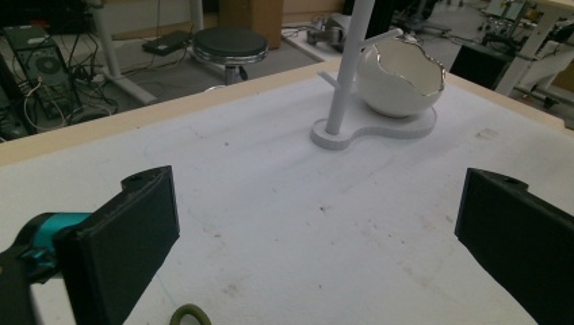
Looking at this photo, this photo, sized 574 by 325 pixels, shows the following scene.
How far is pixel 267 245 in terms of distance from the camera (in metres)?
0.282

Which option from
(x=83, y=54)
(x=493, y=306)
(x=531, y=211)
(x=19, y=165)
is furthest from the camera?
(x=83, y=54)

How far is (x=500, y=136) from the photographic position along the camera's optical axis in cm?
48.9

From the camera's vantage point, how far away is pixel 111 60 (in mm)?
1595

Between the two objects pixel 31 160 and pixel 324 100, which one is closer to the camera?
pixel 31 160

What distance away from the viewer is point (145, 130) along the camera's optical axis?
1.295 feet

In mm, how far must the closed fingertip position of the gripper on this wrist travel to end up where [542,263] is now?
69

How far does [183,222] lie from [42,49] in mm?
1477

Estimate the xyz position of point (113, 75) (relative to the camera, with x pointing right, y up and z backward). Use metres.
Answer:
(-0.985, 0.495, -1.651)

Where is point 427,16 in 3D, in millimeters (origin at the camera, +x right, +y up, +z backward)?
(1756, 1830, -3662)

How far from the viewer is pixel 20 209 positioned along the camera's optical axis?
283 millimetres

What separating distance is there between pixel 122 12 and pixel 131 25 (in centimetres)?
7.8

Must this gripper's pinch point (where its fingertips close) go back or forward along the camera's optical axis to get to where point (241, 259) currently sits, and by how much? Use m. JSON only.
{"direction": "forward", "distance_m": 0.155}

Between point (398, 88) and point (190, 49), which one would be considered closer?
point (398, 88)

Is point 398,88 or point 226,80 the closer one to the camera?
point 398,88

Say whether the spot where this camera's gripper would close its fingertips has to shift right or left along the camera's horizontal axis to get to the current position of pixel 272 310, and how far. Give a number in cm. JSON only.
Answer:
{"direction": "left", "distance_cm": 2.1}

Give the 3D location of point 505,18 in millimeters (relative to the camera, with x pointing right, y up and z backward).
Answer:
(2756, 1823, -3679)

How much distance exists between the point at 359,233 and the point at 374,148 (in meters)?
0.157

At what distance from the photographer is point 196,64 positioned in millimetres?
2050

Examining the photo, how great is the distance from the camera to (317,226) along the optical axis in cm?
30.5

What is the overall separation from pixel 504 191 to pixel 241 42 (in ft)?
4.197

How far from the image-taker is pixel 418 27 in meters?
3.412

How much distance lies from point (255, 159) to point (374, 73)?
21.1cm

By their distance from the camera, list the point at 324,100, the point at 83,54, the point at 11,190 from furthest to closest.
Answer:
the point at 83,54
the point at 324,100
the point at 11,190

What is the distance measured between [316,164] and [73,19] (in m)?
2.300

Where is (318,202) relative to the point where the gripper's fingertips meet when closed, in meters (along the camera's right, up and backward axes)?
(0.026, -0.037, -0.218)

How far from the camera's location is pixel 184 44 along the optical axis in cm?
217.9
